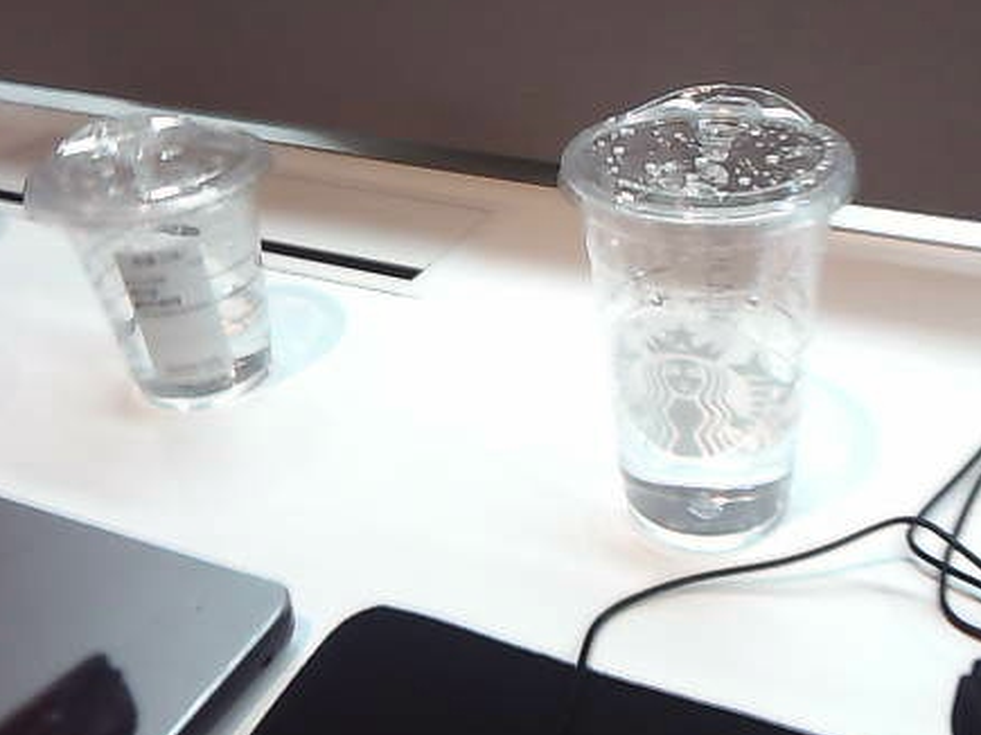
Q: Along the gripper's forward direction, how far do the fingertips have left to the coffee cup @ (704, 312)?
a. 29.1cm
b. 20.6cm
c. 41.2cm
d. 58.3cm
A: b. 20.6cm
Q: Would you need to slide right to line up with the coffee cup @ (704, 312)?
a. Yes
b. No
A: a. Yes
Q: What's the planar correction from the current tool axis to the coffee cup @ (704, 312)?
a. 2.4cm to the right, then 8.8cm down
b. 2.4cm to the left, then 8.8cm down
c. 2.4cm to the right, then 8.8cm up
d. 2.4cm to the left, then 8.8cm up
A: a. 2.4cm to the right, then 8.8cm down
